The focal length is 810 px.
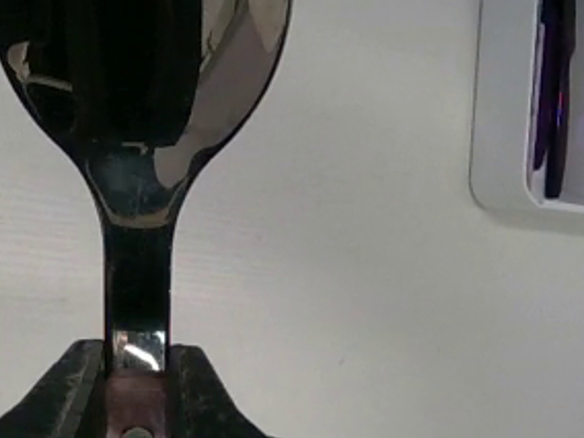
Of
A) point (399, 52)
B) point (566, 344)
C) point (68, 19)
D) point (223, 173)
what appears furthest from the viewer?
point (566, 344)

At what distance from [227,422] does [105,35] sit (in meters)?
0.061

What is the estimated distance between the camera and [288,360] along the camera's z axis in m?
0.446

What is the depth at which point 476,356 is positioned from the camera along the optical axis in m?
0.529

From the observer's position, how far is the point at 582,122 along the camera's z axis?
0.572m

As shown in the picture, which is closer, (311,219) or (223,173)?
(223,173)

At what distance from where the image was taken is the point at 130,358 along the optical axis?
136mm

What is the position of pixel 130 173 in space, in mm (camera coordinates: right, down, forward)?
(-26, -7, 126)

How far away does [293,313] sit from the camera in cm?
44.8

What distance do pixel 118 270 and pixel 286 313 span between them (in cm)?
31.9

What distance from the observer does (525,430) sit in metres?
0.555

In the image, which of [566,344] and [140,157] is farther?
[566,344]

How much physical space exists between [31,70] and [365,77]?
0.372 meters

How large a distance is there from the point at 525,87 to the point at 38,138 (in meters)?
0.294

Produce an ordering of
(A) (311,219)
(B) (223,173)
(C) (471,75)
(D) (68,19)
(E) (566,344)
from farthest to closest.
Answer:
1. (E) (566,344)
2. (C) (471,75)
3. (A) (311,219)
4. (B) (223,173)
5. (D) (68,19)

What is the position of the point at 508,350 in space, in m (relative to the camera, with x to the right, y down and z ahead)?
(0.140, 0.087, 0.547)

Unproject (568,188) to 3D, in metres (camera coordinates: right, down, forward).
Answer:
(0.182, -0.019, 0.570)

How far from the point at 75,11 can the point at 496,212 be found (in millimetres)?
454

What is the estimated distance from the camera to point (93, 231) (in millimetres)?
381

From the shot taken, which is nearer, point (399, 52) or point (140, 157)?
point (140, 157)

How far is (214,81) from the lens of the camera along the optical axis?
12.4 centimetres

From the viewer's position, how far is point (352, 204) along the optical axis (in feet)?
1.558

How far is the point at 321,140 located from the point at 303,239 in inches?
2.24
